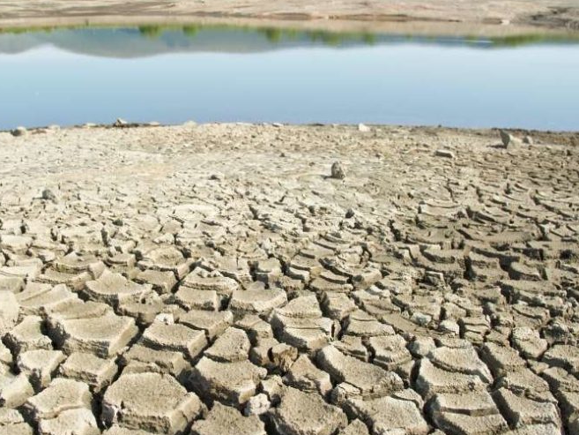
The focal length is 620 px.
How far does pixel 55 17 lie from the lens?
29.5 metres

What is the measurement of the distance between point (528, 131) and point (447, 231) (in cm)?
580

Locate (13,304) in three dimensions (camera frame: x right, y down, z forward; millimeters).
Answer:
(-1432, 454, 3116)

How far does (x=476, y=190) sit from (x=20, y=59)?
14.8 meters

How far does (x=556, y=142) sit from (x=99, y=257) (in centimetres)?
696

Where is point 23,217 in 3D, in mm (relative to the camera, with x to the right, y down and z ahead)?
(-1942, 0, 4386)

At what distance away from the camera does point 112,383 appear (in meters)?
2.64

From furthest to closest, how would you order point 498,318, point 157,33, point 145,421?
point 157,33
point 498,318
point 145,421

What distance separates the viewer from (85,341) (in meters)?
2.86

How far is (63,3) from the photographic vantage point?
3588cm

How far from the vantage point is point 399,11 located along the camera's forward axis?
33891 millimetres

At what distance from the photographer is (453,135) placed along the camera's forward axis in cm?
904

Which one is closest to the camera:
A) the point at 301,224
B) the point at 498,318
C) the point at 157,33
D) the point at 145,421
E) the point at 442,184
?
the point at 145,421

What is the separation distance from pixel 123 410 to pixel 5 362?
69 centimetres

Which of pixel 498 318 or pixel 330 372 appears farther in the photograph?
pixel 498 318

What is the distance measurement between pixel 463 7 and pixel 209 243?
35050 mm

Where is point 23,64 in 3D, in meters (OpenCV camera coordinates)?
(-6.94, -3.98, 15.68)

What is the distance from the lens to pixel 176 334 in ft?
9.78

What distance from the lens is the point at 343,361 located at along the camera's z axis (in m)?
2.87

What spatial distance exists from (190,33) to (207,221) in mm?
20835

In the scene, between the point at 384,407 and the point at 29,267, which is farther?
the point at 29,267

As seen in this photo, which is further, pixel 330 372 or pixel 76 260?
pixel 76 260

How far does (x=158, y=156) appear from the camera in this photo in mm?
6726
